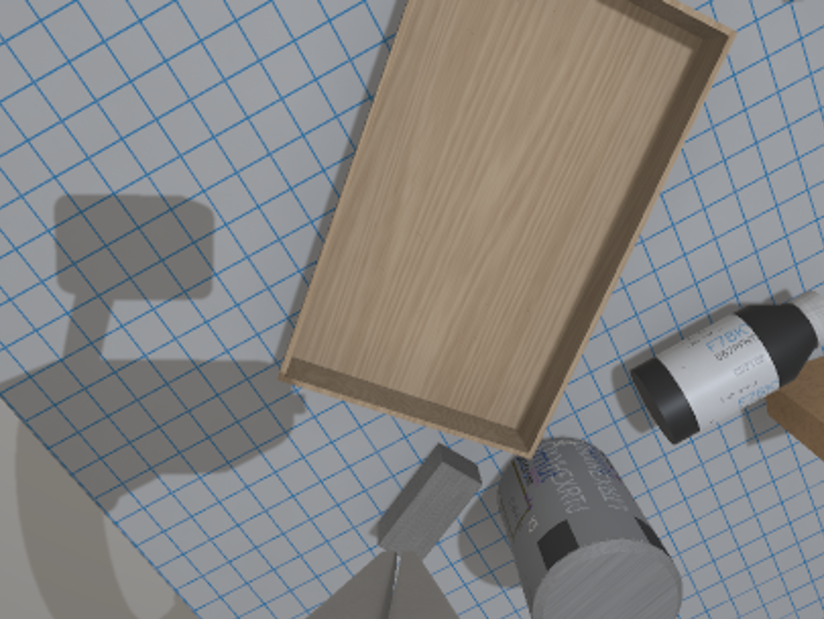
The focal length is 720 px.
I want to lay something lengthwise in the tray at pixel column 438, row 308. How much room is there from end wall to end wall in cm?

22.5

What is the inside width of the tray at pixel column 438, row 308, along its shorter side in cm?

13.6

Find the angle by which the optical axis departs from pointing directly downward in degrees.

17

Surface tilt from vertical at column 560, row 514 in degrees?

0

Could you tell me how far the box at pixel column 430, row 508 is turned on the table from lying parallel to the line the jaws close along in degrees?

55

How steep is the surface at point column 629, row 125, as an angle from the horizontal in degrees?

0

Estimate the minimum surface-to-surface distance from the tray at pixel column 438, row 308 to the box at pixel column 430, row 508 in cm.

2.0

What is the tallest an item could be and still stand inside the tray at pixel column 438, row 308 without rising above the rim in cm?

2.9

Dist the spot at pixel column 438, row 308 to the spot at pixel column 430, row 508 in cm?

11.3

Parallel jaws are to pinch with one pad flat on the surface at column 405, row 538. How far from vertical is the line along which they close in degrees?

0

